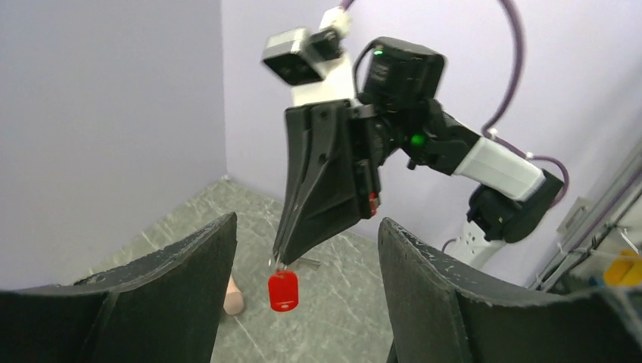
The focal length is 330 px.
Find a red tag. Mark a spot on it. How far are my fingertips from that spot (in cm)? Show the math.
Where the fingertips would meet: at (306, 222), depth ≈ 14.9 cm
Red tag: at (284, 281), depth ≈ 23.7 cm
Ahead = object depth - fingertip depth = 23.7 - 14.9 = 8.8 cm
Right of the fingertips ≈ -2.0 cm
Down from the fingertips ≈ 5.4 cm
Straight-line distance = √(ahead² + right² + down²) = √(8.8² + (-2.0)² + 5.4²) = 10.5 cm
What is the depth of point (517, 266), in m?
0.873
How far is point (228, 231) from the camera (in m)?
0.133
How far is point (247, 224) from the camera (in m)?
0.971
